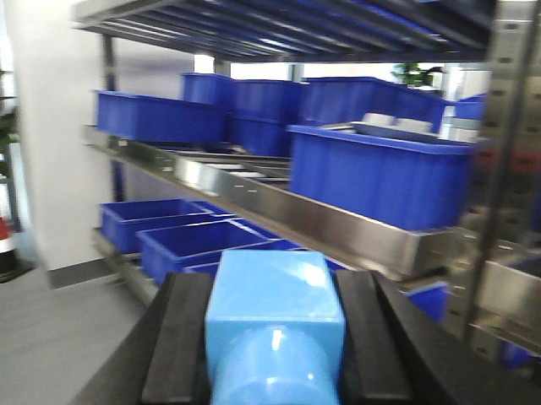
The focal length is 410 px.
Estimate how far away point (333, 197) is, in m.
0.862
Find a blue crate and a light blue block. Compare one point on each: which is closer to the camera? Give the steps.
Blue crate: pixel (407, 185), depth ~ 74.3 cm
Light blue block: pixel (275, 328), depth ~ 8.8 cm
Depths: 8.8 < 74.3
Closer to the camera: light blue block
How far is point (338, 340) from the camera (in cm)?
8.9
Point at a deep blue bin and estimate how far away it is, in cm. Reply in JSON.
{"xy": [139, 213], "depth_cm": 210.7}
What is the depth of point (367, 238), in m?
0.781
